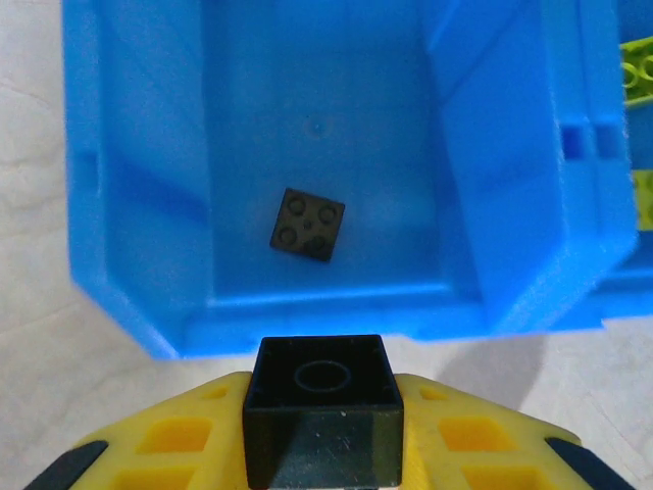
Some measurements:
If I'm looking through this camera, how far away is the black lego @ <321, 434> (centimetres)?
7.4 cm
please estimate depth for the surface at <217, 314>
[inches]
7.3 in
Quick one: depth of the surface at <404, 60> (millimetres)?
229 mm
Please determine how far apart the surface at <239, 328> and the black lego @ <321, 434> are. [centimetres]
9.9 cm
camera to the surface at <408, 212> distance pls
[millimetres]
224 mm
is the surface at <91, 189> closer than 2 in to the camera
No
